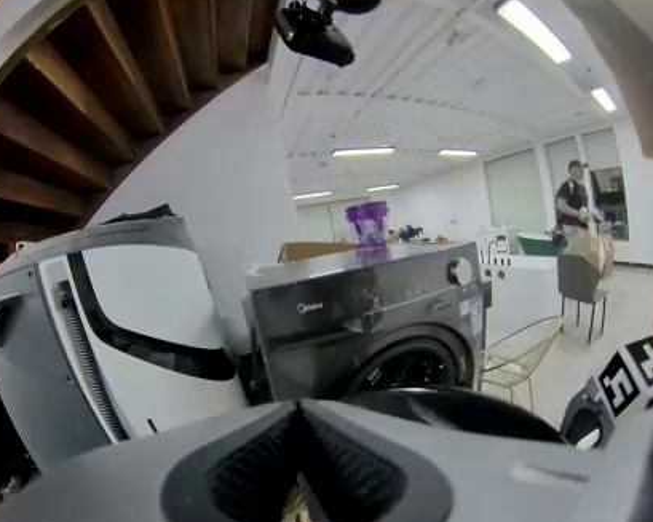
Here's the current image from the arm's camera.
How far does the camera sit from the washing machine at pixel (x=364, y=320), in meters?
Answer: ~0.469 meters.
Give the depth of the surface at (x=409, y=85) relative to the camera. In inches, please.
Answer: ~99.2 inches.
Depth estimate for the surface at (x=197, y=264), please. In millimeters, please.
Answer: ~601 millimeters.
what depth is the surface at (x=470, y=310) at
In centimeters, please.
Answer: ~58.2 centimeters.
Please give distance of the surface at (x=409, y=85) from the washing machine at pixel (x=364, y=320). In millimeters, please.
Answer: ~3135 millimeters.
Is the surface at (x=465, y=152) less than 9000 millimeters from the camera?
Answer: Yes.
